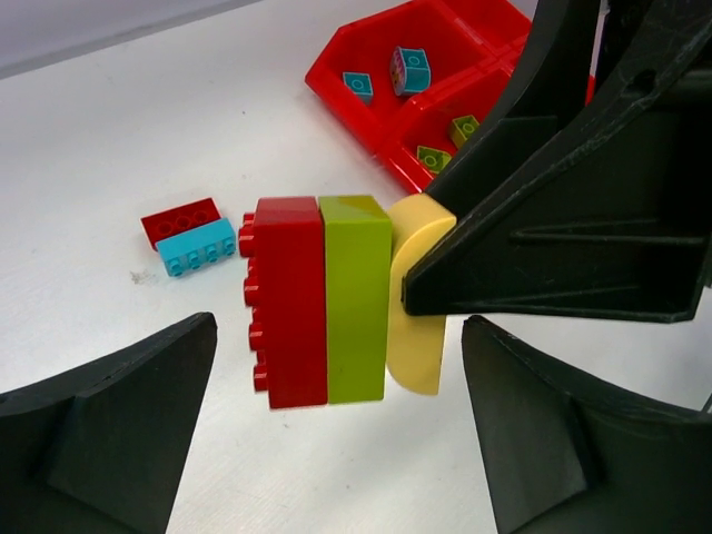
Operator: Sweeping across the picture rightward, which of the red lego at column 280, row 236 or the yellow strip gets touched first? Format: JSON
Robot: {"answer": "the red lego"}
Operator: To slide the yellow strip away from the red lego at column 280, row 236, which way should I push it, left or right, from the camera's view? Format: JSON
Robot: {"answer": "right"}
